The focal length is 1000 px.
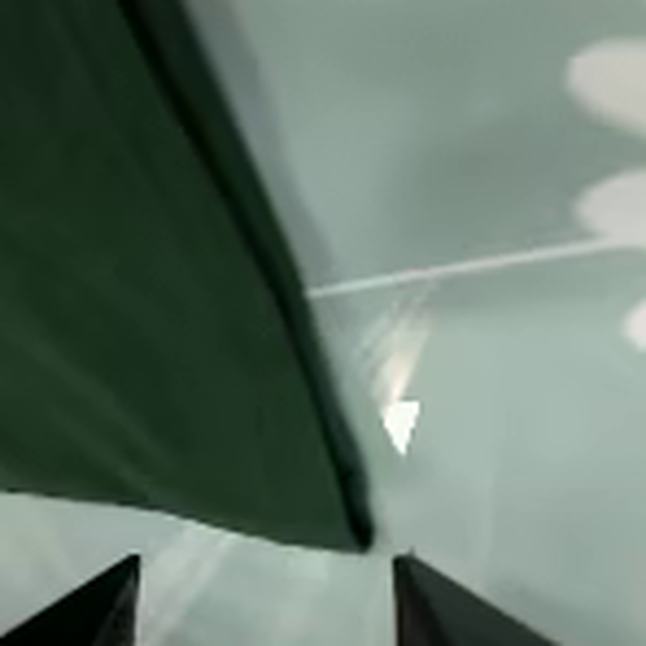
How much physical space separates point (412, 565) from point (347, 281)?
55 mm

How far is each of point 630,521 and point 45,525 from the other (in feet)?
0.585

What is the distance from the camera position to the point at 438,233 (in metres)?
0.173

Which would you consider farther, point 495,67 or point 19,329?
point 19,329

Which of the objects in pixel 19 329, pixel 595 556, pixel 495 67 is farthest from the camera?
pixel 19 329

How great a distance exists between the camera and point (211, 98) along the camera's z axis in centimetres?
18.3

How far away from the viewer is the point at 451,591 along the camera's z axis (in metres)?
0.173

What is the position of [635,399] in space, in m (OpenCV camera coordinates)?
(0.052, 0.013, 0.171)

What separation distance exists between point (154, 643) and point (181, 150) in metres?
0.173

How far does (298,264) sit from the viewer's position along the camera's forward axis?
19.2 cm

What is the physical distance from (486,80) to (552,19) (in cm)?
1.3

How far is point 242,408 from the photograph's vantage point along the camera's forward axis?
0.736 ft

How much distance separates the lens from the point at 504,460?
7.54 inches

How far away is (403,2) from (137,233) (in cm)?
8.0

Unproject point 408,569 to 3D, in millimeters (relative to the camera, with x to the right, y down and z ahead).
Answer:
(16, 46, 186)

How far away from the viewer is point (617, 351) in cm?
16.8

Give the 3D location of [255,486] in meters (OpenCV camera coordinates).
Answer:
(-0.016, 0.039, 0.237)

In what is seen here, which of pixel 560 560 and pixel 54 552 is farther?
pixel 54 552

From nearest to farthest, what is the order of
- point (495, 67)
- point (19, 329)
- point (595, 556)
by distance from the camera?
point (495, 67) → point (595, 556) → point (19, 329)

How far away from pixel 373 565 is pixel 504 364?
0.253ft

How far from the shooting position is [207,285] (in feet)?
0.684

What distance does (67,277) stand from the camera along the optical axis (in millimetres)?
228
